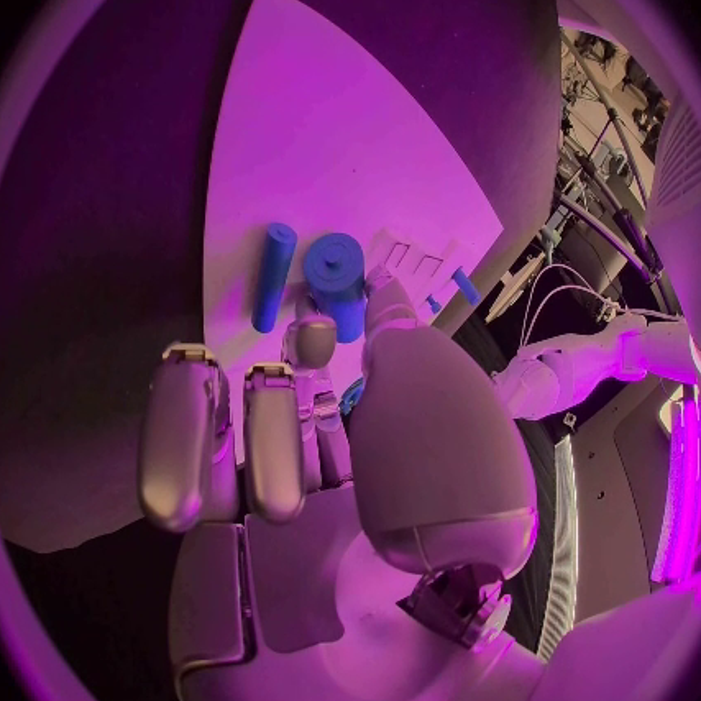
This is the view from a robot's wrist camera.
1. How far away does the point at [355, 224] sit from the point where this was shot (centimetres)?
approx. 12.4 cm
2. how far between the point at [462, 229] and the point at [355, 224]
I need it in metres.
approx. 0.147 m
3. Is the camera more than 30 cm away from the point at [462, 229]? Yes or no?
no
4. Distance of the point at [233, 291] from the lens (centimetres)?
approx. 10.5 cm
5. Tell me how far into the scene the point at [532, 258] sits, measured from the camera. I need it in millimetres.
approx. 1137 mm
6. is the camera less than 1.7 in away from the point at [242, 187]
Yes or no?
no
